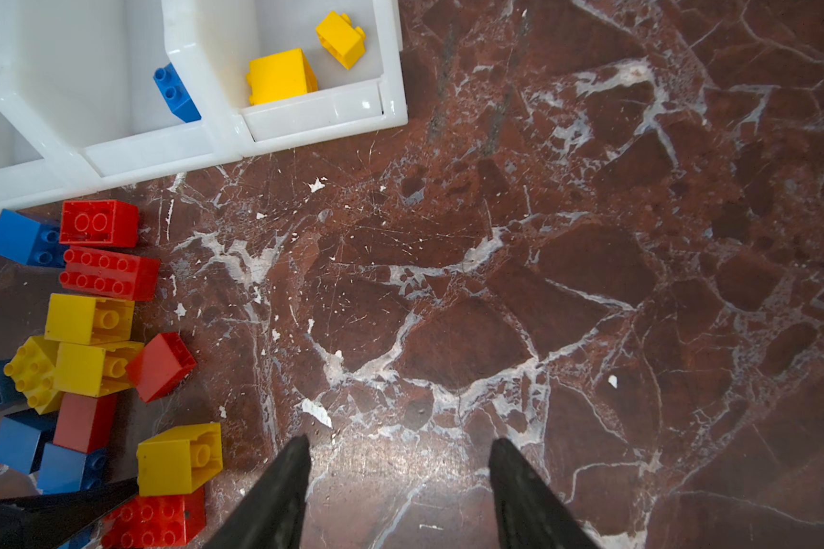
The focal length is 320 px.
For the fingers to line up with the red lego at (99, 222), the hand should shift 230 millimetres left.
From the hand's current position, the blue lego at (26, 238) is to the left.
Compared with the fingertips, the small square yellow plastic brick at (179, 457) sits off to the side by 144 millimetres left.
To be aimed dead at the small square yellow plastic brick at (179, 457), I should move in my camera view down.
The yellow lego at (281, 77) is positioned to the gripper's left.
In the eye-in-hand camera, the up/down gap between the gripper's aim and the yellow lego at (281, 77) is 97 millimetres up.
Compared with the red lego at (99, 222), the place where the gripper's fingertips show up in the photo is lower.
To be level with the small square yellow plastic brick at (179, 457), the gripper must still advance 81 millimetres.
